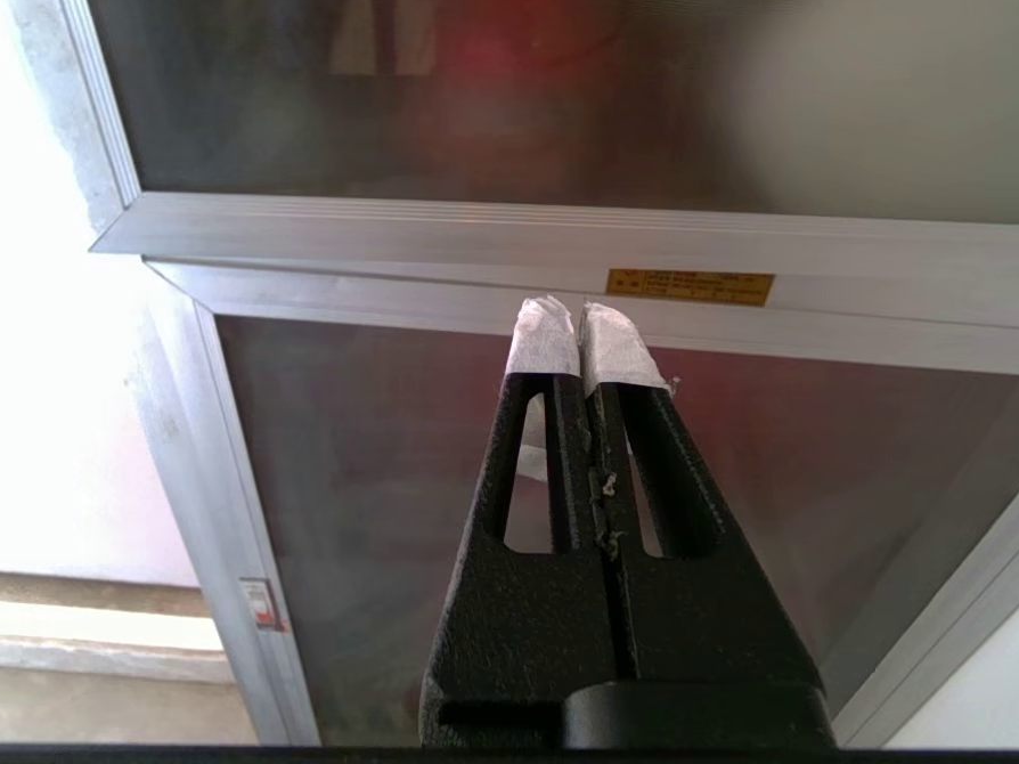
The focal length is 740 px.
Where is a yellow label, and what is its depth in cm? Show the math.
Pixel: (700, 286)
Edge pixels: (608, 284), (769, 290)
Span in pixels = √((769 - 608)² + (290 - 284)²) = 161 px
True span ≈ 8.7 cm
Depth = focal length × true span / span in pixels = 740 × 8.7 / 161 = 40.0 cm
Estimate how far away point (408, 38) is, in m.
0.346
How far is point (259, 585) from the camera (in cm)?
63.3
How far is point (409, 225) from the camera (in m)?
0.389
